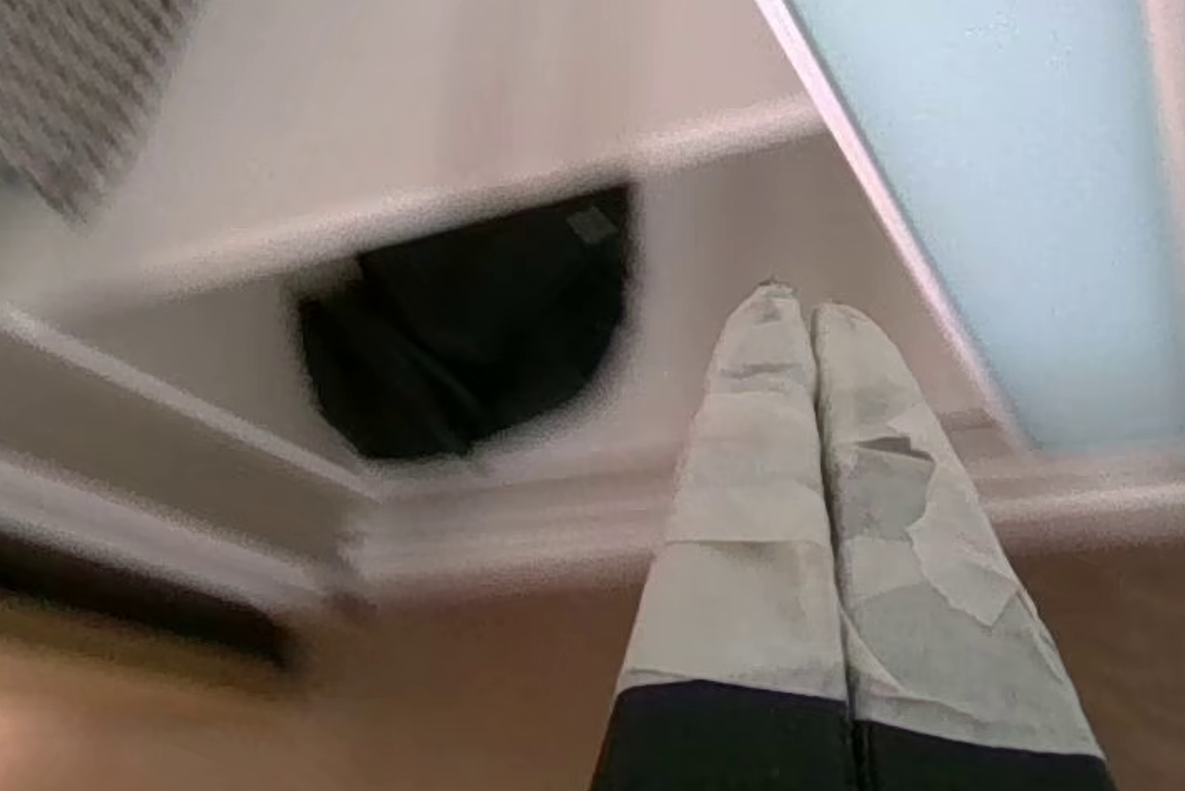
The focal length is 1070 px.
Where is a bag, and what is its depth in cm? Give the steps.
Pixel: (466, 337)
Edges: (308, 381), (628, 295)
Size in the image = √((628 − 308)² + (381 − 295)²) = 331 px
Real size ≈ 35.8 cm
Depth = focal length × real size / size in the image = 1070 × 35.8 / 331 = 115.7 cm
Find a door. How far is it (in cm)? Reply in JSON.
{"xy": [967, 85], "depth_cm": 49.0}
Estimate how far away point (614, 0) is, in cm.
70.3
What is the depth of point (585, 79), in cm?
68.4
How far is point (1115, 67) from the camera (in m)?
0.469
